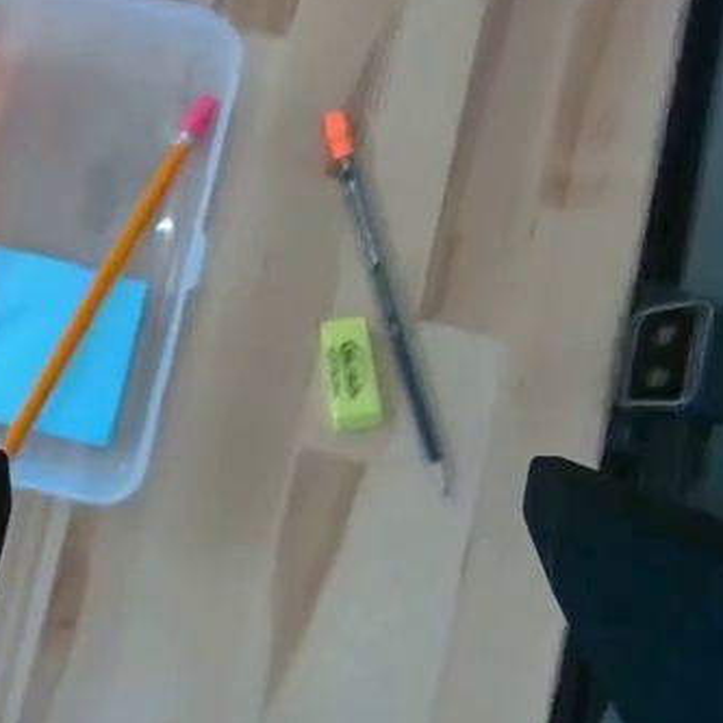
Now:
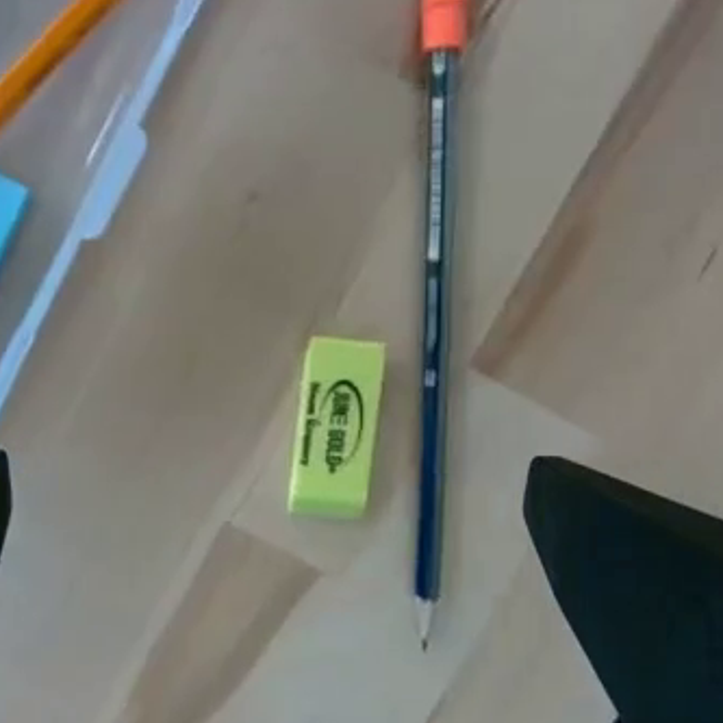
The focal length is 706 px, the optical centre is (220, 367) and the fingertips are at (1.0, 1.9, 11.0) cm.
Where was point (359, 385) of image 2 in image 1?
[356, 342]
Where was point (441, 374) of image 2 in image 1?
[401, 326]
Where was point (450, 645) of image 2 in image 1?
[464, 491]
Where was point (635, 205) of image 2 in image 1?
[479, 209]
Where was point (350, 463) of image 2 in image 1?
[364, 388]
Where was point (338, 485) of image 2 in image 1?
[361, 403]
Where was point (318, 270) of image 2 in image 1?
[314, 286]
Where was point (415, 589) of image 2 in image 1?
[429, 457]
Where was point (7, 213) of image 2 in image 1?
[139, 296]
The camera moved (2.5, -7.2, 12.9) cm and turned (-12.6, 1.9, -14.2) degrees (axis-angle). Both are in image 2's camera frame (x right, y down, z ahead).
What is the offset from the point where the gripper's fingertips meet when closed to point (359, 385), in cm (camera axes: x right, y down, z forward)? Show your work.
Same point in image 1: (356, 342)
Lens distortion: small
With the camera's turn undone = (356, 342) rotated by (12.6, -1.9, 14.2) degrees = (357, 218)
Disparity in y = 218 - 385 = -167 px
Pixels from centre = 218 - 367 = -149 px
Depth = (focal length * move down - pixels from centre * move ahead) / disparity = (706 * (-7.2) - (-149) * 12.9) / (-167) = (-5083.2 - (-1922.1)) / (-167) = -3161.1 / (-167) = 18.9 cm
Right of the camera = (x - centre x) * depth / focal length = (359 - 220) * 18.9 / 706 = 3.7 cm
Down from the camera = (y - centre y) * depth / focal length = (385 - 367) * 18.9 / 706 = 0.5 cm
From the fingertips = (right, down, depth) - fingertips = (3.7, 0.5, 18.9) - (1.0, 1.9, 11.0) = (2.7, -1.4, 7.9) cm
Is that point where the fingertips would close? no
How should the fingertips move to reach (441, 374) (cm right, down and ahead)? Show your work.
Same point in image 1: (401, 326)
Lens distortion: small
With the camera's turn undone = (401, 326) rotated by (12.6, -1.9, 14.2) degrees = (406, 213)
Disparity in y = 213 - 374 = -161 px
Pixels from centre = 213 - 367 = -154 px
Depth = (focal length * move down - pixels from centre * move ahead) / disparity = (706 * (-7.2) - (-154) * 12.9) / (-161) = (-5083.2 - (-1986.6)) / (-161) = -3096.6 / (-161) = 19.2 cm
Right of the camera = (x - centre x) * depth / focal length = (441 - 220) * 19.2 / 706 = 6.0 cm
Down from the camera = (y - centre y) * depth / focal length = (374 - 367) * 19.2 / 706 = 0.2 cm
From the fingertips = (right, down, depth) - fingertips = (6.0, 0.2, 19.2) - (1.0, 1.9, 11.0) = (5.0, -1.7, 8.2) cm
Is that point where the fingertips would close? no
